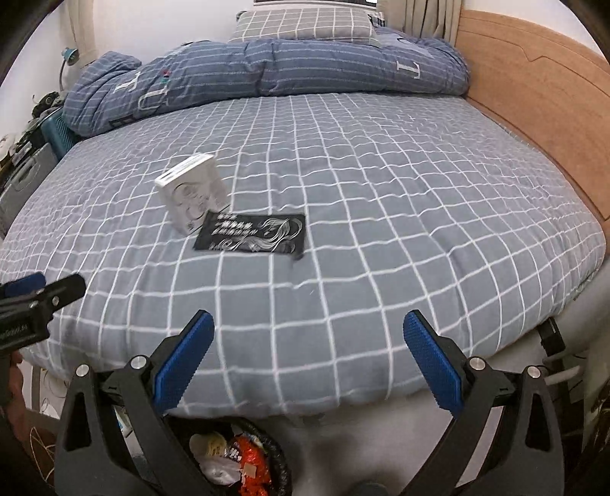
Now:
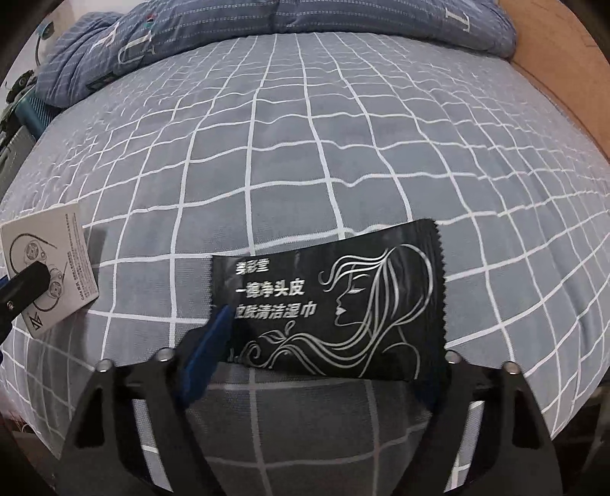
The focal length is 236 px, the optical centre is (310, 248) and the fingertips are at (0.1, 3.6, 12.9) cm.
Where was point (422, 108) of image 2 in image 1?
[338, 151]
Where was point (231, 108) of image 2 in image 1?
[226, 157]
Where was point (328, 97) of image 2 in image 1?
[280, 150]
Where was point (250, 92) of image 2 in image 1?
[238, 147]
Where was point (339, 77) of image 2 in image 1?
[293, 136]
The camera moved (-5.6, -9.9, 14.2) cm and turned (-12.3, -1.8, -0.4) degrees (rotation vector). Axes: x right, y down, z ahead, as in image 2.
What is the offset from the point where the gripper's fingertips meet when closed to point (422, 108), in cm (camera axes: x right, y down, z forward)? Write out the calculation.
In image 1: (338, 151)
Lens distortion: too large to triangulate
Depth by eye ~ 19.0 cm
Right of the camera ~ 11.5 cm
Down from the camera ~ -14.4 cm
From the fingertips = (right, down, depth) - fingertips = (11.5, -14.4, 19.0) - (0.1, 3.6, 12.9) = (11.4, -18.0, 6.1) cm
Between the fingers? no
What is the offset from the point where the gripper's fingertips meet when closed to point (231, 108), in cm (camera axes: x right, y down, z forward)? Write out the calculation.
In image 1: (226, 157)
Lens distortion: too large to triangulate
Depth by eye ~ 18.5 cm
Right of the camera ~ -7.4 cm
Down from the camera ~ -13.3 cm
From the fingertips = (right, down, depth) - fingertips = (-7.4, -13.3, 18.5) - (0.1, 3.6, 12.9) = (-7.5, -16.9, 5.6) cm
Between the fingers? no
